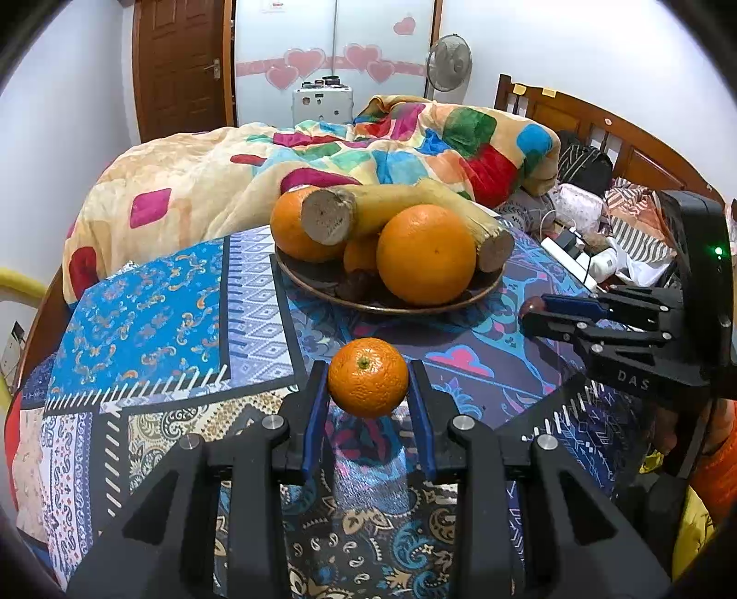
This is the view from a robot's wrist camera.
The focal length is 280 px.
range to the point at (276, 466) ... 0.061 meters
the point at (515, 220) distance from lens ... 0.629 meters
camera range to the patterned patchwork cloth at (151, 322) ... 0.175 meters
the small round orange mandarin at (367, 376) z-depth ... 0.100 meters
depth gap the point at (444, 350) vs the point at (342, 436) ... 0.041 meters
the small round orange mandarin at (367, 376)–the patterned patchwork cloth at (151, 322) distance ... 0.188 meters
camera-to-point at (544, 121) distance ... 1.042 meters
